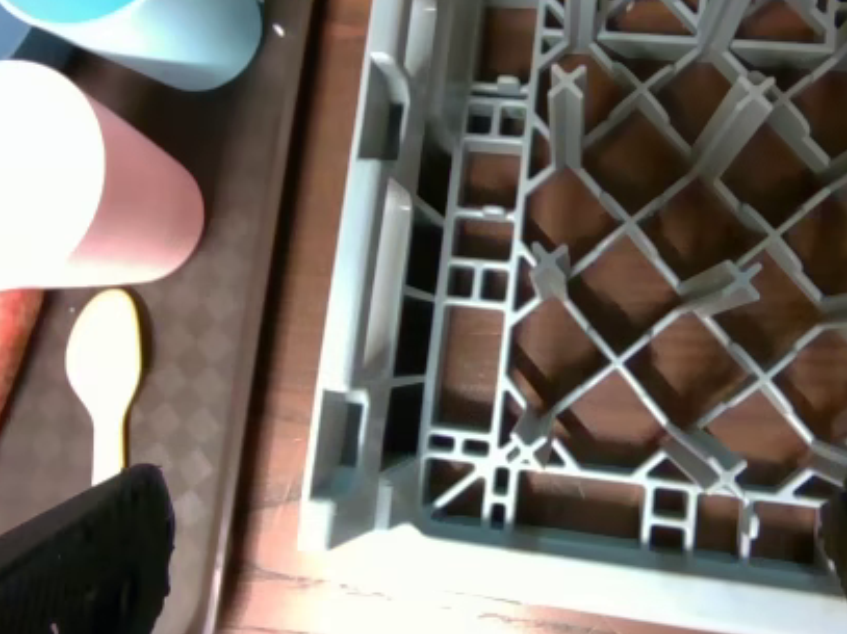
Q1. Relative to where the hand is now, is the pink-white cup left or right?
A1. left

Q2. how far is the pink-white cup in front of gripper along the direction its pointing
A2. 0.138 meters

